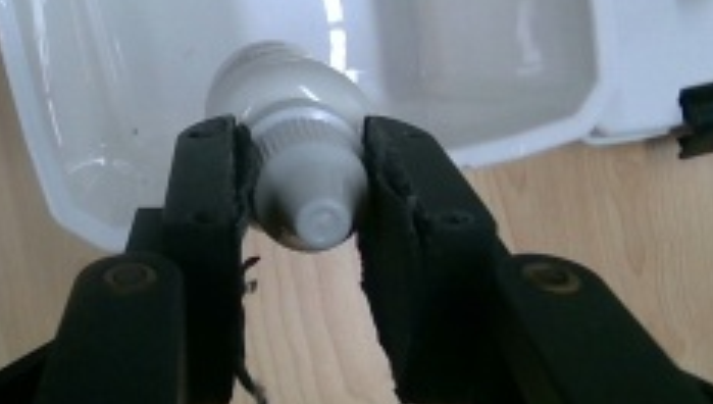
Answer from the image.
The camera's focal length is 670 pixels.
Q: camera to the surface at (644, 111) distance pls
Reply in plain English.
A: 33 cm.
Q: Find a small white bottle. Give the pixel, then the depth in cm.
A: (295, 145), 10 cm
